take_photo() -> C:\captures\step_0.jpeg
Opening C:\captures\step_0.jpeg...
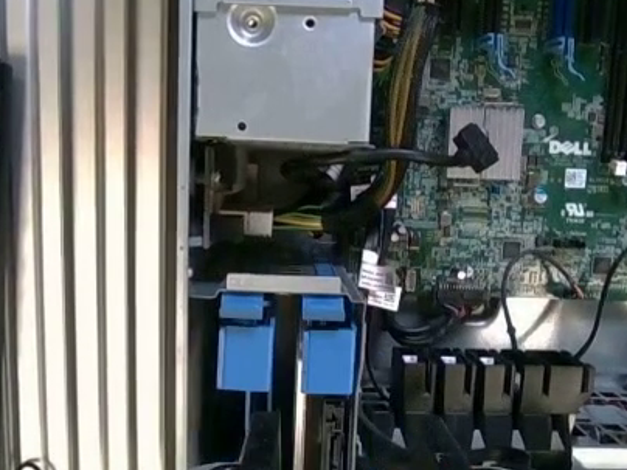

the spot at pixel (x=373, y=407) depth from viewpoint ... 340 millimetres
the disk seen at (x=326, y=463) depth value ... 251 millimetres
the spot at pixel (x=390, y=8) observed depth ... 359 millimetres
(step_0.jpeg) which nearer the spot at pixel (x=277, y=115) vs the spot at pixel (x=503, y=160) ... The spot at pixel (x=277, y=115)
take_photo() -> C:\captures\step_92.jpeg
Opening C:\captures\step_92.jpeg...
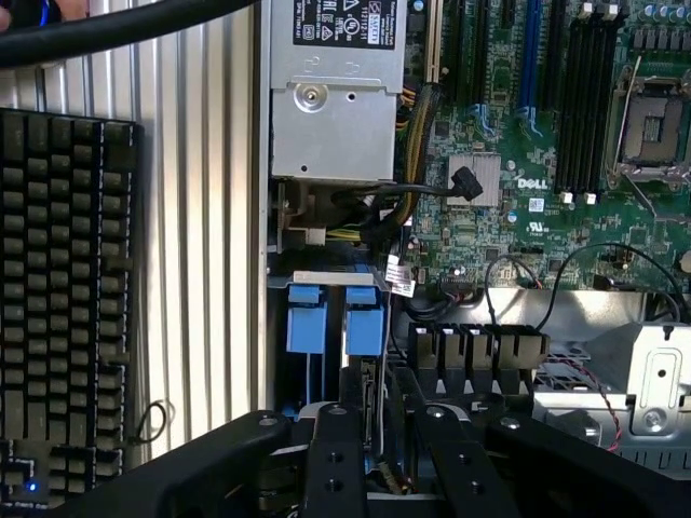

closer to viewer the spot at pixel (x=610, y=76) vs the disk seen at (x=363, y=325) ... The disk seen at (x=363, y=325)
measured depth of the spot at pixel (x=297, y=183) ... 259 millimetres
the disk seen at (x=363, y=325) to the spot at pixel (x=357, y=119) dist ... 112 millimetres
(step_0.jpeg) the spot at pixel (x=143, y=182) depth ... 385 millimetres
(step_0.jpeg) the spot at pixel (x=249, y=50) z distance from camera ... 218 millimetres
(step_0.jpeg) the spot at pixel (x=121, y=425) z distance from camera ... 402 millimetres
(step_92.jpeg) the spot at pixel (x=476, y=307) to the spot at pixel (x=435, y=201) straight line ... 105 millimetres
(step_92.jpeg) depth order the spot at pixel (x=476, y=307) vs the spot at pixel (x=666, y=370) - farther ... The spot at pixel (x=476, y=307)
